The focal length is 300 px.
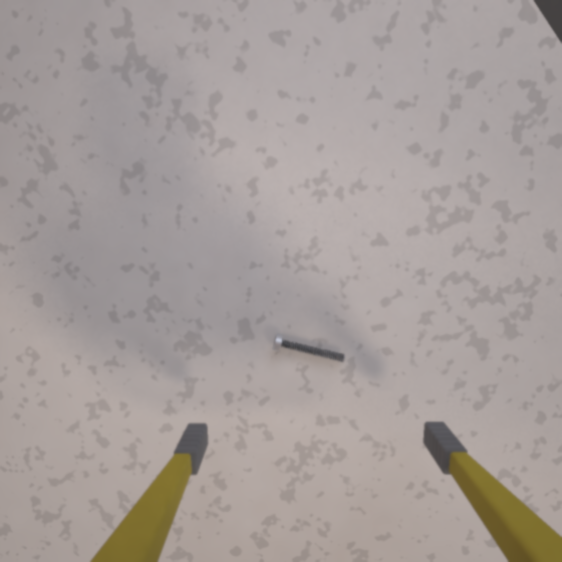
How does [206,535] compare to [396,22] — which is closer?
[396,22]

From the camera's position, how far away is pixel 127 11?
0.382ft

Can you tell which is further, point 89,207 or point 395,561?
point 395,561

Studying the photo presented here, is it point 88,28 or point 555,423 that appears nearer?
point 88,28

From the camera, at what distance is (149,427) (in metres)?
0.14

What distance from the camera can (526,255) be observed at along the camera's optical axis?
5.10 inches

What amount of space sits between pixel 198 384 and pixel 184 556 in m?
0.09

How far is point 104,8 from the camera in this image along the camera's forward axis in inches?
4.57

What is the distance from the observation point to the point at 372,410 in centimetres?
14.1

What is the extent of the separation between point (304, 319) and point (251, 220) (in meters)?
0.05

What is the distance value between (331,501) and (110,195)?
0.570ft

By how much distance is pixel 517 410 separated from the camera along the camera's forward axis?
5.54 inches

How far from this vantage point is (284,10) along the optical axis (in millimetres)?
116

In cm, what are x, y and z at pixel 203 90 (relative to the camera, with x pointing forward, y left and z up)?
(12.0, 3.1, 7.5)

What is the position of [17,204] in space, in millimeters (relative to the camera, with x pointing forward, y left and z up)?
(128, 111, 32)

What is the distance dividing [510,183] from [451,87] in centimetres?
4.5

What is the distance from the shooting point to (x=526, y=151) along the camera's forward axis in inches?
4.85
